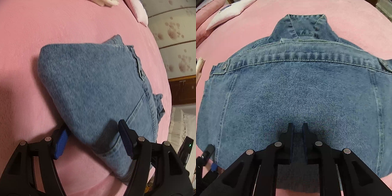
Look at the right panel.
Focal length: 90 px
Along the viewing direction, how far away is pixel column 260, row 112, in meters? 0.136 m.
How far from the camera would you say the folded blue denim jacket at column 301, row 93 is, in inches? It's 5.3 in away.
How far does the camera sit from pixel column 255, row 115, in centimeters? It's roughly 13.6 cm from the lens.
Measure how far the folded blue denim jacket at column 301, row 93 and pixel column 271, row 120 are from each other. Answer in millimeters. It comes to 57 mm.
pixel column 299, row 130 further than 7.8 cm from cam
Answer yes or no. yes
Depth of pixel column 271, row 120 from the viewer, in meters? About 0.129 m from the camera.
